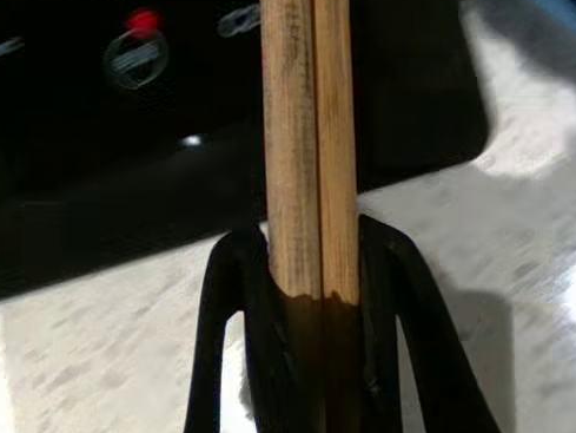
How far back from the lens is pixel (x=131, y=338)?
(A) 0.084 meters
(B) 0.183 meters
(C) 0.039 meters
B
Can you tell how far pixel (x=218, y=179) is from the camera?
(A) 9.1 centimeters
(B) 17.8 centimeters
B
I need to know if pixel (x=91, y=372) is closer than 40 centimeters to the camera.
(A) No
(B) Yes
B
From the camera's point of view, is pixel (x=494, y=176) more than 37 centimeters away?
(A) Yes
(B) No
B
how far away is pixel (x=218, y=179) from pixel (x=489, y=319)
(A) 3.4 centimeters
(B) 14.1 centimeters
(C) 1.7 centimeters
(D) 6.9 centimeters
D
